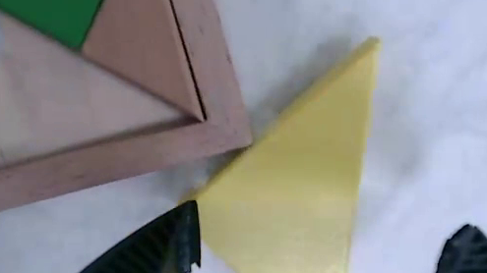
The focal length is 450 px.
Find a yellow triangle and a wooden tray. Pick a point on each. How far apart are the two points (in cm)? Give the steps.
Yellow triangle: at (278, 209), depth: about 13.1 cm
Wooden tray: at (35, 124), depth: about 13.1 cm
Gap in the image plane: about 7.5 cm
Depth gap = 13.1 - 13.1 = 0.0 cm
Total distance = sqrt(gap in the image plane^2 + depth gap^2) = sqrt(7.5^2 + 0.0^2) = 7.5 cm
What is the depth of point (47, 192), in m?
0.127
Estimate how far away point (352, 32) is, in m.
0.126
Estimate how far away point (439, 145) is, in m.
0.131
